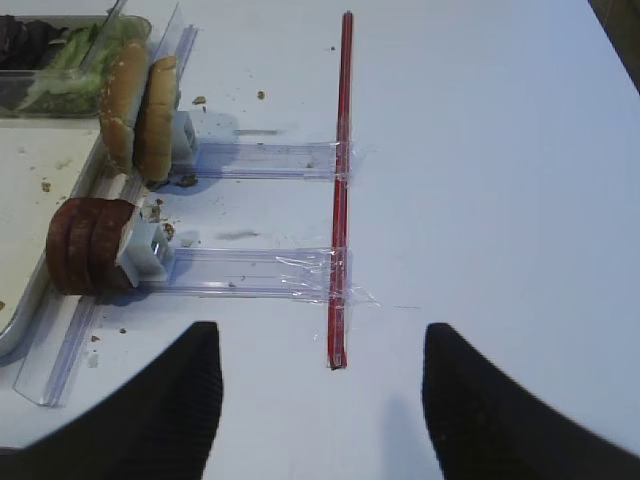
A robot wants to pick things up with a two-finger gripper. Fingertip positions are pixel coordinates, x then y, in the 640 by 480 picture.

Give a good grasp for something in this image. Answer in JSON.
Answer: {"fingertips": [[38, 292], [173, 219]]}

